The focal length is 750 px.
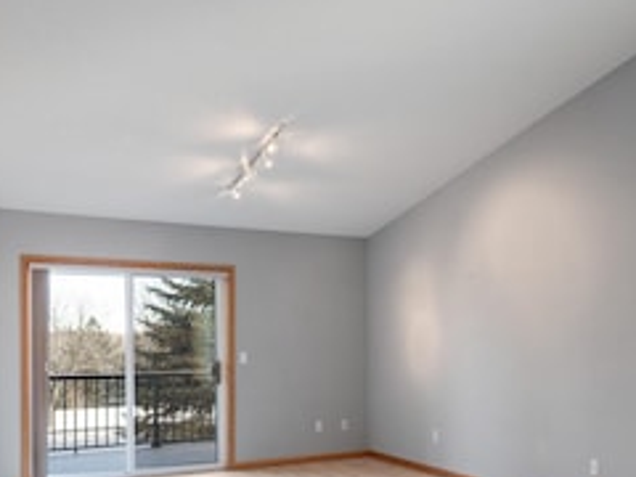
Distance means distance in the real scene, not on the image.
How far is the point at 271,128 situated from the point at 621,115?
2427mm

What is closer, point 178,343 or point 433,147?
point 433,147

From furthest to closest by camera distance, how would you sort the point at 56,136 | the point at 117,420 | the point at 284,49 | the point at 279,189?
the point at 117,420 > the point at 279,189 > the point at 56,136 > the point at 284,49

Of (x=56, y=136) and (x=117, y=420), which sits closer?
(x=56, y=136)

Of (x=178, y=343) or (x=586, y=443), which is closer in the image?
(x=586, y=443)

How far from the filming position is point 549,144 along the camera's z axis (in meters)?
5.73

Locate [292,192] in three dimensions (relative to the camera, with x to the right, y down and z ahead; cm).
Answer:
(-18, -37, 688)

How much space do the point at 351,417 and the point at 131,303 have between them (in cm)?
256

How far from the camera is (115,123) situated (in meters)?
5.41

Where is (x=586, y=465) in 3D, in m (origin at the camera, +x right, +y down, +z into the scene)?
(1.94, 1.63, 5.05)

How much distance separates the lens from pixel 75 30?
4.24 m

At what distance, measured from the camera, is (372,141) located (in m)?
5.99

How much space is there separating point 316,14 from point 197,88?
1.06 m

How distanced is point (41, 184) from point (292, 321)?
2.72 meters

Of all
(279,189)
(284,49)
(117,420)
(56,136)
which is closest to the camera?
(284,49)

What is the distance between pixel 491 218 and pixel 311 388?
9.08 feet

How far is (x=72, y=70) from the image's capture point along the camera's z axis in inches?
184

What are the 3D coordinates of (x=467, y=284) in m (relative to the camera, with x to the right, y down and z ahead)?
(1.34, 0.43, 6.55)

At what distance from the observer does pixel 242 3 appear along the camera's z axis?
4111mm

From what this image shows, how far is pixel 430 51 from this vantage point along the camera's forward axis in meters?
4.79

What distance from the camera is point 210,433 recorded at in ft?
25.7

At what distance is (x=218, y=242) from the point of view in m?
7.60

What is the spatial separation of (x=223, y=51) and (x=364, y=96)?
1.10 metres
